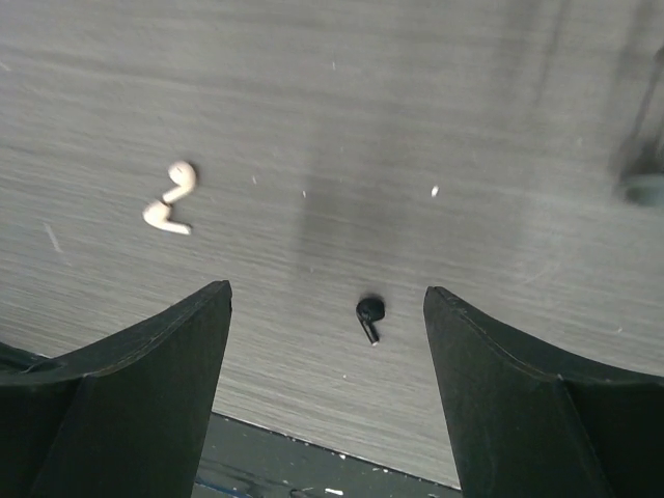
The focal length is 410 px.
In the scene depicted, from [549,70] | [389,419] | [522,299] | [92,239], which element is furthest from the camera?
[92,239]

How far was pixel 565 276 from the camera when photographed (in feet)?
0.766

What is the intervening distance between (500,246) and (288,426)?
0.189 metres

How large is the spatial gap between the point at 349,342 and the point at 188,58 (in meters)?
0.211

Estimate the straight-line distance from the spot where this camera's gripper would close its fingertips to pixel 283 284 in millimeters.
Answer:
124

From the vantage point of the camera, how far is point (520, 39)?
219 mm

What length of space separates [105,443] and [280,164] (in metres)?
0.207

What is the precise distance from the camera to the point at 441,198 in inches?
9.47

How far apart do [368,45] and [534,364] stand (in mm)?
212

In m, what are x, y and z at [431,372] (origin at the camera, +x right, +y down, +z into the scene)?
(0.062, 0.080, 0.259)

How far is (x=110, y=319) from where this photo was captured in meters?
0.303

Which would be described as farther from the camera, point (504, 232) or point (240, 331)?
point (240, 331)

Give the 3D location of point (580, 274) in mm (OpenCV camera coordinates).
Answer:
(142, 15, 232)

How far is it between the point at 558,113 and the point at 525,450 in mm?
204

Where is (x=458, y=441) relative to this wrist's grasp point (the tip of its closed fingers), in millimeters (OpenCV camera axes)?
(37, 36, -37)

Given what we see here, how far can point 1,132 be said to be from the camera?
295 mm

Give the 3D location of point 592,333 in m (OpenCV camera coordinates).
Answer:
(0.152, 0.050, 0.235)

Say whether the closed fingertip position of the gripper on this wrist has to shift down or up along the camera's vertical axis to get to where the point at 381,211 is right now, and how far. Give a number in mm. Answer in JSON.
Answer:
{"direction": "up", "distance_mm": 41}

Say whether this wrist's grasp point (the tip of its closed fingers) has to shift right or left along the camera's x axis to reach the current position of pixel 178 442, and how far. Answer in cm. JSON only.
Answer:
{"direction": "left", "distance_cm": 3.6}

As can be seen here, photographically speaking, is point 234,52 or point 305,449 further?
point 305,449

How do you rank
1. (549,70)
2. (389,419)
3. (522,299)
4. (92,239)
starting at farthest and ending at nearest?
(92,239), (389,419), (522,299), (549,70)

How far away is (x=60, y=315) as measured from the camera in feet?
1.024

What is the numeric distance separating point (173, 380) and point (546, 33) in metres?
0.243

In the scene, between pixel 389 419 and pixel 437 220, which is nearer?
pixel 437 220

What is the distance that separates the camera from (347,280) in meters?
0.260

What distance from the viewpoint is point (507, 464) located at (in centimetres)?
8.1

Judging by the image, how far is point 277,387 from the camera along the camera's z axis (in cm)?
28.4
